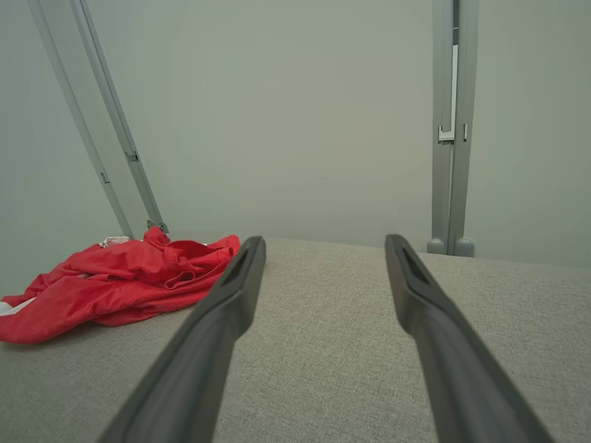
From the viewpoint of this photo, the garment at pixel (117, 285) is 383 millimeters away.
Point (545, 26) has a depth from the camera of 428 millimeters.
Looking at point (188, 26) and point (127, 295), what sits nearer the lens is point (127, 295).
The vector from the garment at pixel (117, 285) to point (188, 26) has a length of 629 millimeters.
Of point (3, 342) and point (527, 211), the lower depth value goes to point (3, 342).
Of the two, point (50, 354) and point (310, 346), the farther is point (50, 354).
The 3D distance between point (3, 342) and point (527, 211) comes to 853 millimeters.
Measured in 3D, the distance from point (50, 354) to point (545, 26) is 810 millimeters.
